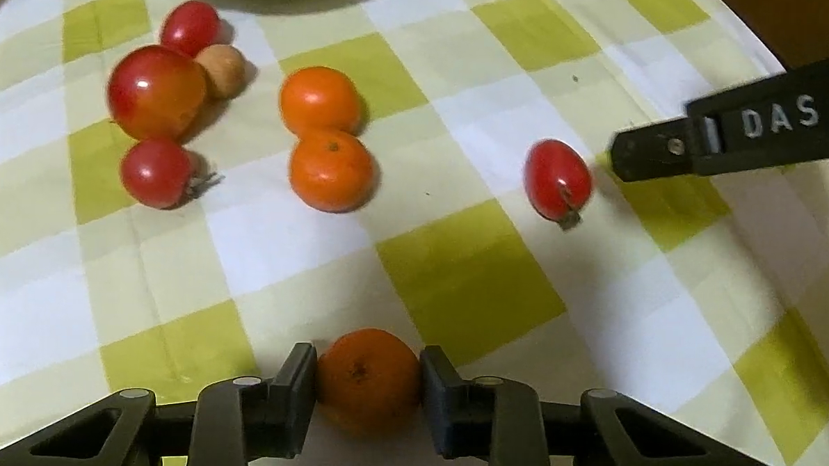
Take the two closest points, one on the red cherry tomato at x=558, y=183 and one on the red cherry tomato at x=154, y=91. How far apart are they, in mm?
135

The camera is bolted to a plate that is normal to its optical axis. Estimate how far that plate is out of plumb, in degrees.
60

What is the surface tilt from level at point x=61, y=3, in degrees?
0

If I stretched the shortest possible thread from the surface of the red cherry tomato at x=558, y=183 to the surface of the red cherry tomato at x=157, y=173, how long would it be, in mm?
131

